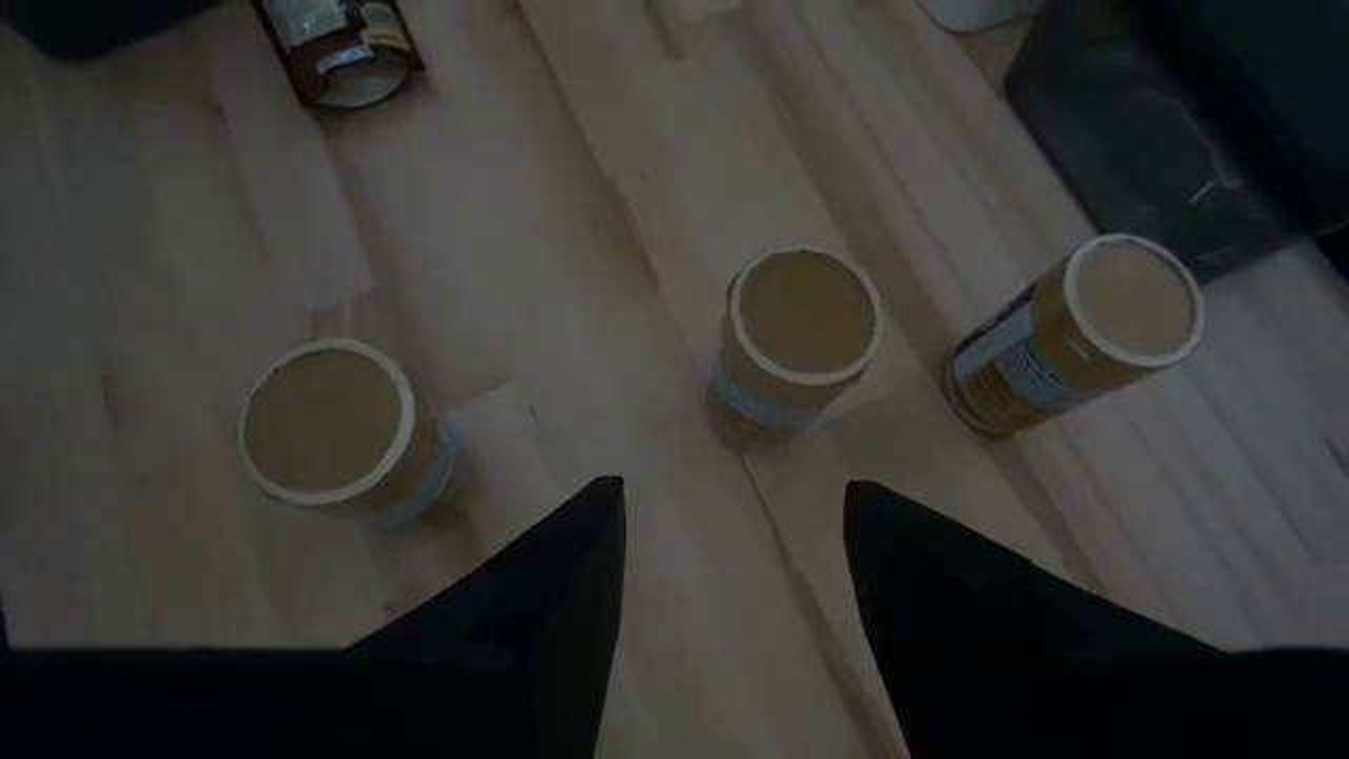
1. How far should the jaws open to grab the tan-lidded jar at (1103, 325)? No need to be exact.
roughly 2 in
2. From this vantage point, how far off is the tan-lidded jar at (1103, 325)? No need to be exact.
roughly 10 in
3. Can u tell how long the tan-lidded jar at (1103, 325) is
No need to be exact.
roughly 5 in
